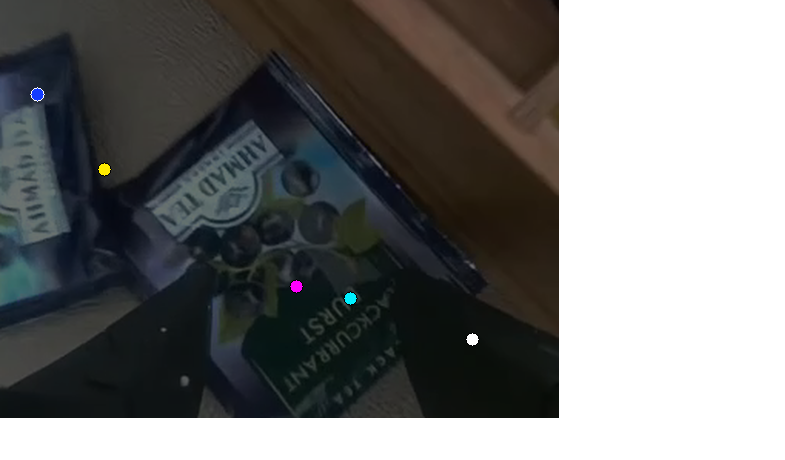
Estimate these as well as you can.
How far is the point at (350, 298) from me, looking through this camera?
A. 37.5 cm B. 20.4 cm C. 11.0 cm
C
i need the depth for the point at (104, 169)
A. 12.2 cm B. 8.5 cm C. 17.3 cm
A
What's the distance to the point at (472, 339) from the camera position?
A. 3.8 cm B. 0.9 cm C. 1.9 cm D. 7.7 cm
D
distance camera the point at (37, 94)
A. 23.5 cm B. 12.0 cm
B
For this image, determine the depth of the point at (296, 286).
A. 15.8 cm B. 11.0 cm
B
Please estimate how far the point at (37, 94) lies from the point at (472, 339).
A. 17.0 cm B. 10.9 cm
B
